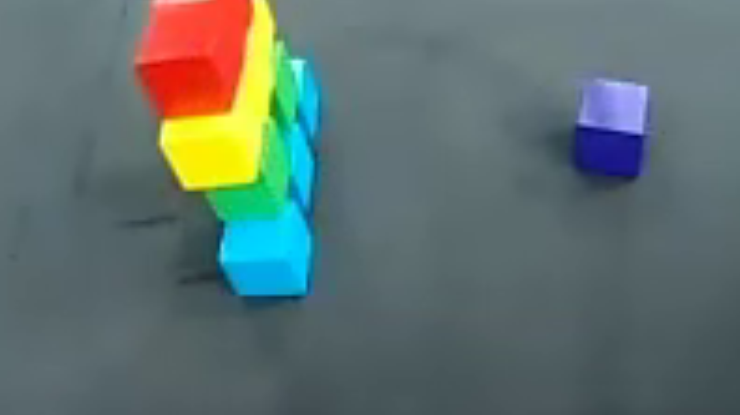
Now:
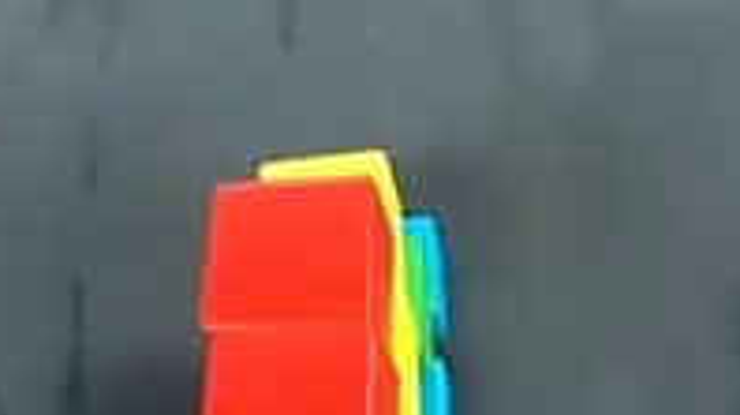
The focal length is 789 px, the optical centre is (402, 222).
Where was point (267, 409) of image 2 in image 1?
[174, 35]
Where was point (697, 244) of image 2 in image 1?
[485, 87]
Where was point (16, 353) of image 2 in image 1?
[46, 171]
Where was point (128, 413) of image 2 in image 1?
[114, 194]
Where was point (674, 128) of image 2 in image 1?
[480, 29]
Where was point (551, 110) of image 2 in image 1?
[400, 24]
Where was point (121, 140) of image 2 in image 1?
[131, 55]
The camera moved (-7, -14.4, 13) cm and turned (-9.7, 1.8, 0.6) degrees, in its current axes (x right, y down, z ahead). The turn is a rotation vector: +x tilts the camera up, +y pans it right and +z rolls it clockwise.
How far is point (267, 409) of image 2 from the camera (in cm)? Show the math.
Same point in image 1: (174, 35)
Lens distortion: too large to triangulate
Estimated depth ≈ 12.8 cm
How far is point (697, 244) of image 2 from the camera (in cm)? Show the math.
Same point in image 1: (485, 87)
Lens distortion: too large to triangulate
Estimated depth ≈ 25.4 cm
